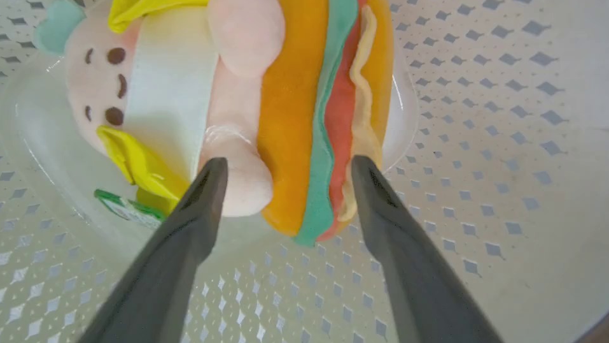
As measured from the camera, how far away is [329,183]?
12.8 centimetres

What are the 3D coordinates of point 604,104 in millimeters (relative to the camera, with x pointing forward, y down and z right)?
(99, -22, 99)

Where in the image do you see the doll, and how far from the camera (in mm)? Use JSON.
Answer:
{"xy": [166, 72], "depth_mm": 126}

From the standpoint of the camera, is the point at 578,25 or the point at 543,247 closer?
the point at 578,25

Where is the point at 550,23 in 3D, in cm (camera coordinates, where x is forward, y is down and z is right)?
(10.2, -5.1, 8.5)

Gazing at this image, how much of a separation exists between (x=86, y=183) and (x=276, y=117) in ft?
0.554

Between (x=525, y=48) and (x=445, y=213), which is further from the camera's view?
(x=445, y=213)

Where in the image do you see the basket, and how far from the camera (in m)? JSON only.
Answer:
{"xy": [529, 86], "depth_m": 0.122}

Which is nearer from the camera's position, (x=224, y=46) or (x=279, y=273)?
(x=224, y=46)

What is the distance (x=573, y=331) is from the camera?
0.105m

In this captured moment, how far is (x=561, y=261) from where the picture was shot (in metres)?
0.117

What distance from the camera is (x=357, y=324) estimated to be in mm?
152

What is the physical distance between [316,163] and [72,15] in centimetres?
16.3

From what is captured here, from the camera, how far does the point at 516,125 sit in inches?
5.32

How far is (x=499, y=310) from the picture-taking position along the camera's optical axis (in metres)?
0.123

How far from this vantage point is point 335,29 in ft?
0.373

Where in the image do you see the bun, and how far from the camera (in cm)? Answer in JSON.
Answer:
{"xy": [300, 86], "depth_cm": 12.0}

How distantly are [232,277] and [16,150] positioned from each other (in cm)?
16.2

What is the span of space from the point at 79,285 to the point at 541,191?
26.1 centimetres

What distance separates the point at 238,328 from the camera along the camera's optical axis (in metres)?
0.181
